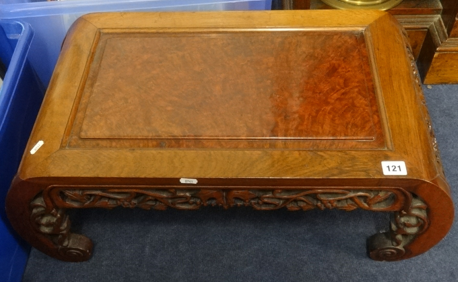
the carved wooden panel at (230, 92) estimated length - 54.1 centimeters
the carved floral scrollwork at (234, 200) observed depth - 114.7 centimeters
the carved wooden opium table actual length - 69.8 centimeters
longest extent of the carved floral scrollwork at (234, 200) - 61.4 centimeters
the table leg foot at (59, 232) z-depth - 121.1 centimeters
